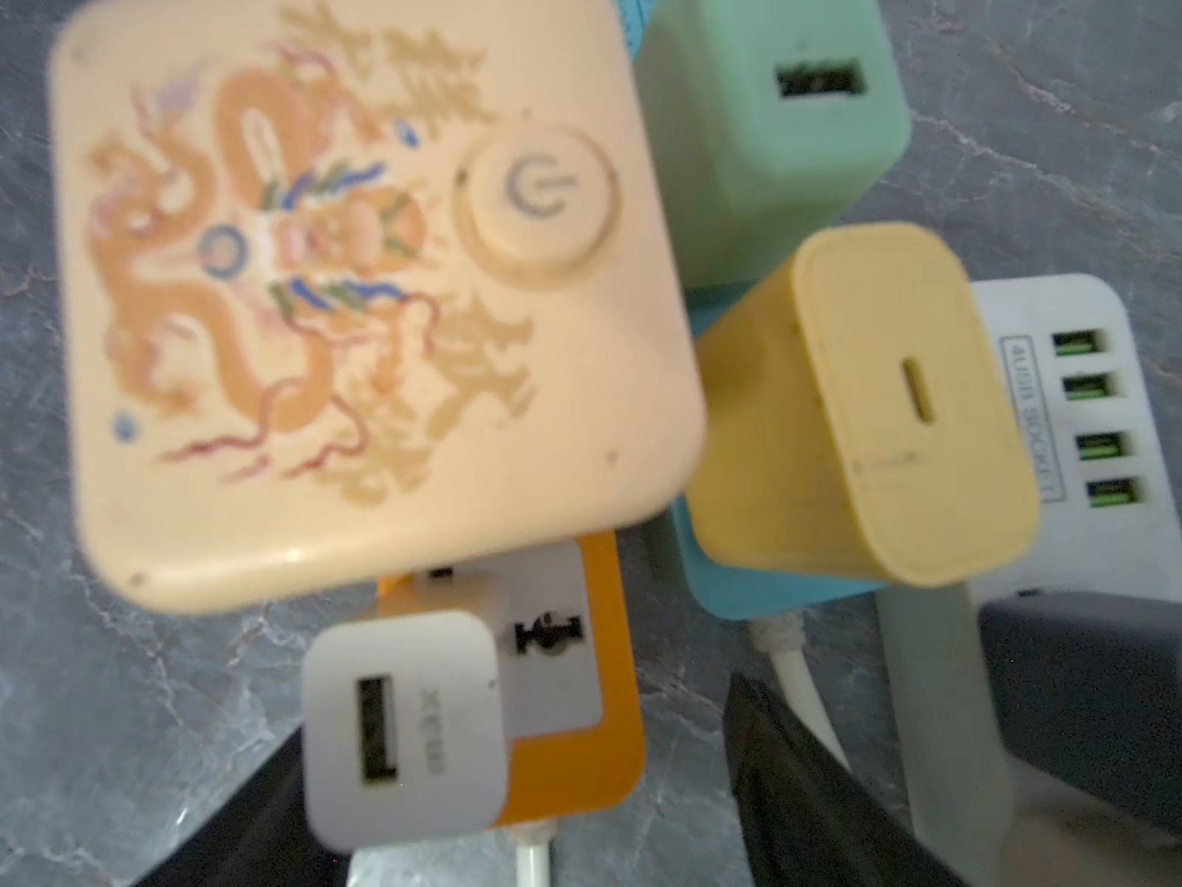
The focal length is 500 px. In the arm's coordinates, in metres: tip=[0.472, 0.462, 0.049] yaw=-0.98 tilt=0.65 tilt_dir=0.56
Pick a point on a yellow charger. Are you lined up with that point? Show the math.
Yellow charger: at (863, 415)
Going straight down, the gripper lands at: (547, 718)
Offset right in the image ≈ 0.036 m
Offset up in the image ≈ 0.046 m
Image right, in the arm's axes = (cos(yaw), sin(yaw)) = (cos(-0.98), sin(-0.98)) = (0.557, -0.830)
Image up, in the arm's axes = (-sin(yaw), cos(yaw)) = (0.830, 0.557)
Move = offset right × image right + offset up × image up = 0.036 × (0.557, -0.830) + 0.046 × (0.830, 0.557) = (0.058, -0.004) m
Target = tip + move = (0.472, 0.462) + (0.058, -0.004) = (0.530, 0.458) m
Length of the move = √(0.058² + (-0.004)²) = 0.058 m
Lined up (within 0.02 m)? 0.058 ≥ 0.02, so no
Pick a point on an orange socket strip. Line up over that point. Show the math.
Orange socket strip: at (600, 752)
Going straight down, the gripper lands at: (547, 718)
Offset right in the image ≈ 0.009 m
Offset up in the image ≈ -0.004 m
Image right, in the arm's axes = (cos(yaw), sin(yaw)) = (cos(-0.98), sin(-0.98)) = (0.557, -0.830)
Image up, in the arm's axes = (-sin(yaw), cos(yaw)) = (0.830, 0.557)
Move = offset right × image right + offset up × image up = 0.009 × (0.557, -0.830) + (-0.004) × (0.830, 0.557) = (0.002, -0.010) m
Target = tip + move = (0.472, 0.462) + (0.002, -0.010) = (0.474, 0.452) m
Length of the move = √(0.002² + (-0.010)²) = 0.010 m
Lined up before the move (within 0.02 m)? 0.010 < 0.02, so yes
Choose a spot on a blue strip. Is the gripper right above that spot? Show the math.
Blue strip: at (726, 585)
Going straight down, the gripper lands at: (547, 718)
Offset right in the image ≈ 0.035 m
Offset up in the image ≈ 0.023 m
Image right, in the arm's axes = (cos(yaw), sin(yaw)) = (cos(-0.98), sin(-0.98)) = (0.557, -0.830)
Image up, in the arm's axes = (-sin(yaw), cos(yaw)) = (0.830, 0.557)
Move = offset right × image right + offset up × image up = 0.035 × (0.557, -0.830) + 0.023 × (0.830, 0.557) = (0.039, -0.016) m
Target = tip + move = (0.472, 0.462) + (0.039, -0.016) = (0.511, 0.446) m
Length of the move = √(0.039² + (-0.016)²) = 0.042 m
Lined up (within 0.02 m)? 0.042 ≥ 0.02, so no
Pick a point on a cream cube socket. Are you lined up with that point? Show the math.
Cream cube socket: at (364, 308)
Going straight down, the gripper lands at: (547, 718)
Offset right in the image ≈ -0.020 m
Offset up in the image ≈ 0.052 m
Image right, in the arm's axes = (cos(yaw), sin(yaw)) = (cos(-0.98), sin(-0.98)) = (0.557, -0.830)
Image up, in the arm's axes = (-sin(yaw), cos(yaw)) = (0.830, 0.557)
Move = offset right × image right + offset up × image up = -0.020 × (0.557, -0.830) + 0.052 × (0.830, 0.557) = (0.032, 0.046) m
Target = tip + move = (0.472, 0.462) + (0.032, 0.046) = (0.504, 0.508) m
Length of the move = √(0.032² + 0.046²) = 0.056 m
Lined up (within 0.02 m)? 0.056 ≥ 0.02, so no
